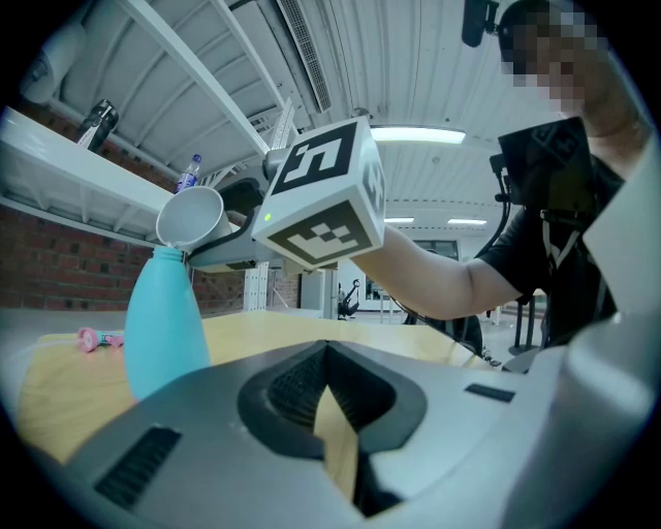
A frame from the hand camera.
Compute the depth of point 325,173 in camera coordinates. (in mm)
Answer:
75 mm
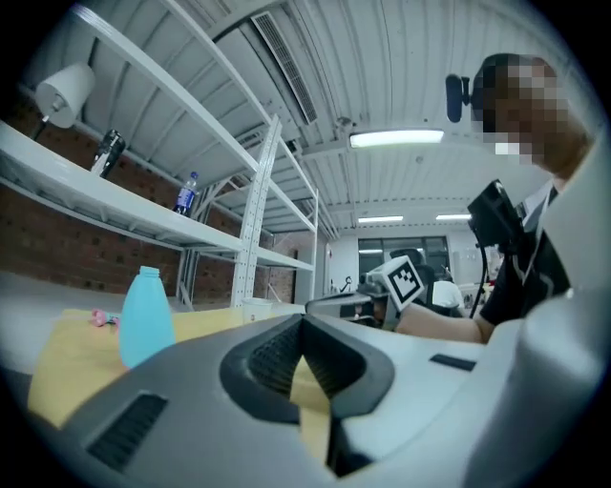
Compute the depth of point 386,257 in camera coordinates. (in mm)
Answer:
5017 mm
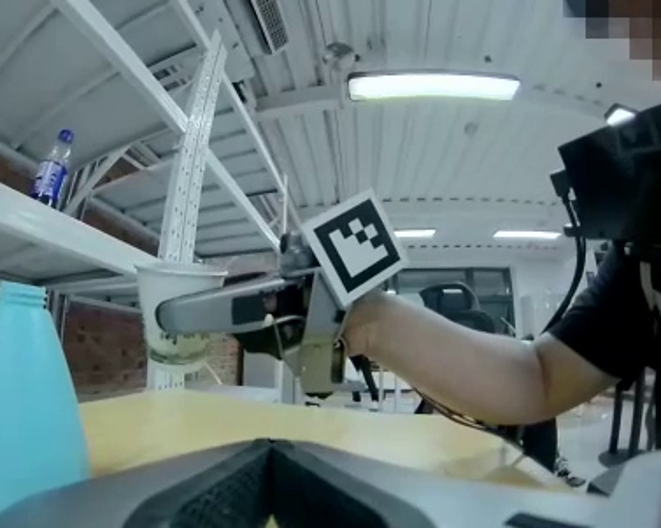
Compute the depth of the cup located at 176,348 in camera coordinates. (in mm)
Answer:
177 mm
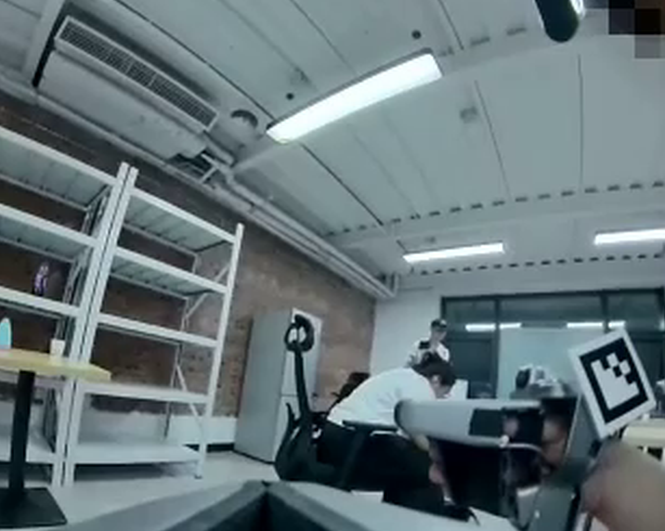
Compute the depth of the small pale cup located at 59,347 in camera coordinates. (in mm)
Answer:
1182 mm
